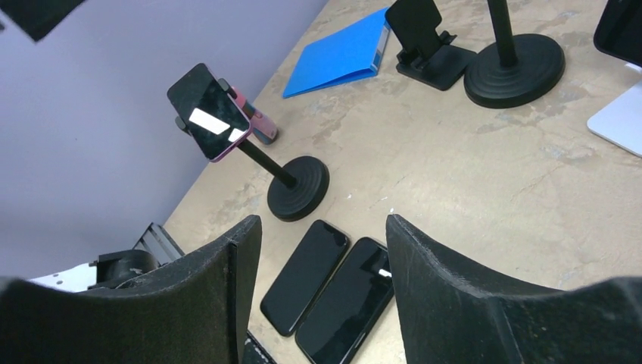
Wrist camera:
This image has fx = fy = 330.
- is the robot's hand on the left or right of the purple-edged phone at (219, 127) in this shot?
= right
- quick one: in the image, would the phone stand at (515, 70) go down or up to get to the purple-edged phone at (219, 127)?
= down
- Relative to the white stand at (616, 121), is the phone stand at (515, 70) on the left or the right in the image?
= left
